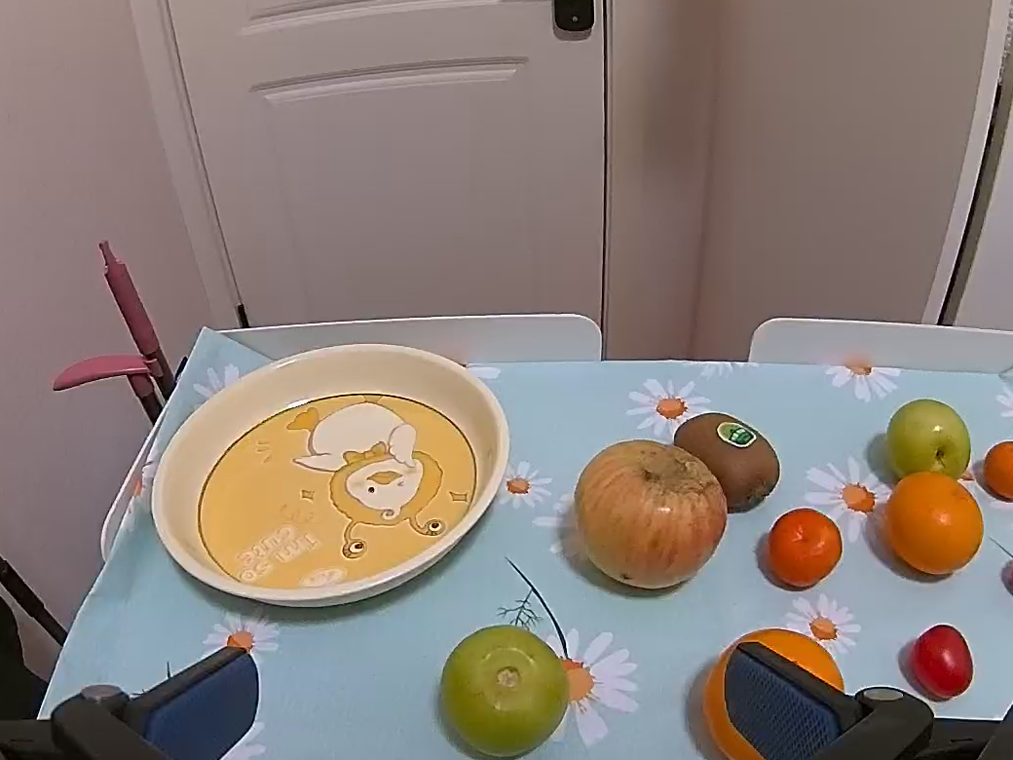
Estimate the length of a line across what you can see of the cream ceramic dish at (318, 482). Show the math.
True span ≈ 20.0 cm
Edges: (158, 534), (503, 419)
Span in pixels = √((503 - 158)² + (534 - 419)²) = 364 px
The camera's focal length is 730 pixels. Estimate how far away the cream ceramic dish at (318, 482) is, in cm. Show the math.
Distance from the camera = focal length × true span / span in pixels = 730 × 20.0 / 364 = 40.1 cm
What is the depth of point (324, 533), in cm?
38.9
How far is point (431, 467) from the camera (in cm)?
42.1
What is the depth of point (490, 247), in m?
1.367
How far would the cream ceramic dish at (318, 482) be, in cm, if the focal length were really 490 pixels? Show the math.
Distance from the camera = focal length × true span / span in pixels = 490 × 20.0 / 364 = 26.9 cm
